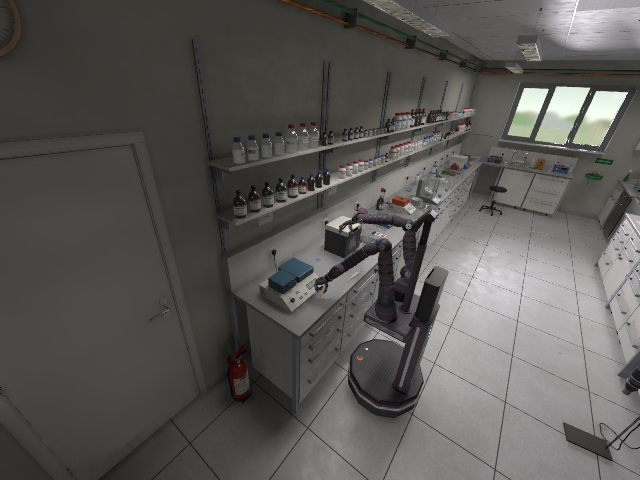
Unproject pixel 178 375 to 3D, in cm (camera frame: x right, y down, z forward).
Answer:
(-104.0, 99.6, 203.0)

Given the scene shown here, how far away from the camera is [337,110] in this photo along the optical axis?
98.89 inches

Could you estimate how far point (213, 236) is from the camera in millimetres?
1863

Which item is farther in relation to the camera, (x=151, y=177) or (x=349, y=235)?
(x=349, y=235)

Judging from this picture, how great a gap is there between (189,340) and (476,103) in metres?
7.68

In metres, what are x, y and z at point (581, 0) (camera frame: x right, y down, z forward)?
(2.014, -1.844, 2.127)

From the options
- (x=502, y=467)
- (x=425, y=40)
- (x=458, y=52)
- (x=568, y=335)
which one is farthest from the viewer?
(x=458, y=52)

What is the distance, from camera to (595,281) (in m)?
4.00

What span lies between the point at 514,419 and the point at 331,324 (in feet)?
5.53

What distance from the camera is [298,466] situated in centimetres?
189.2

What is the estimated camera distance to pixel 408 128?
137.27 inches

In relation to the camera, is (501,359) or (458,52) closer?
(501,359)

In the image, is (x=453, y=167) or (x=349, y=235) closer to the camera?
(x=349, y=235)

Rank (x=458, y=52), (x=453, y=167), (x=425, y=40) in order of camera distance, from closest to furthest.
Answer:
(x=425, y=40), (x=458, y=52), (x=453, y=167)

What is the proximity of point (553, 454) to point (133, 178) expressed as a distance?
3.31 meters

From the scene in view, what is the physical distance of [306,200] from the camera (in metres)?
2.58

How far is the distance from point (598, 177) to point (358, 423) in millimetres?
6846

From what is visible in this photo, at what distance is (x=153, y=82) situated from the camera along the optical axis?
4.254 ft

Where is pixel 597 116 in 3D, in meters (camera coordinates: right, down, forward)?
(5.530, -2.461, 5.504)

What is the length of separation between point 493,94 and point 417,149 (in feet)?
13.02

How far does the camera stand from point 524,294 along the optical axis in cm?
365.7

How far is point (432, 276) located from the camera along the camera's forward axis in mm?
1717

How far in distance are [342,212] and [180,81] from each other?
1.99 meters
